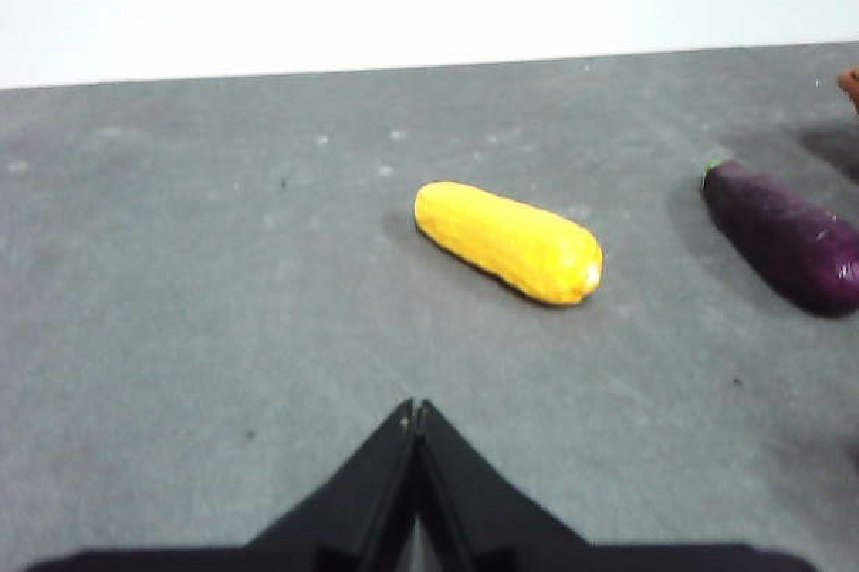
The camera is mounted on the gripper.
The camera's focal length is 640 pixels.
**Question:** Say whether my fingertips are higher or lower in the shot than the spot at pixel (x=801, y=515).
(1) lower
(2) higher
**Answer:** 2

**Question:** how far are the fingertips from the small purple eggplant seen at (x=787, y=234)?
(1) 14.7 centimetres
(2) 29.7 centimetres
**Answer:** 2

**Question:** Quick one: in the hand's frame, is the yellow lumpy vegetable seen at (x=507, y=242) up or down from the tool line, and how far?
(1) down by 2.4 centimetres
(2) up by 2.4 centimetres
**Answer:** 1

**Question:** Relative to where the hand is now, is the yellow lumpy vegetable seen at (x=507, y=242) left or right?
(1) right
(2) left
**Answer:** 1

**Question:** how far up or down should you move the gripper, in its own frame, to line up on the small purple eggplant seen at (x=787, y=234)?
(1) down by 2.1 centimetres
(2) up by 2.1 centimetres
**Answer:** 1

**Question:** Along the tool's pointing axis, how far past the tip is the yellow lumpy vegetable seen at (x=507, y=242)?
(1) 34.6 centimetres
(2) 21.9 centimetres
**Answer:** 2

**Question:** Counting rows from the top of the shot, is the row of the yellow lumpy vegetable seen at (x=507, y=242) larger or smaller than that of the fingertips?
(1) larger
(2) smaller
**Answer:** 2

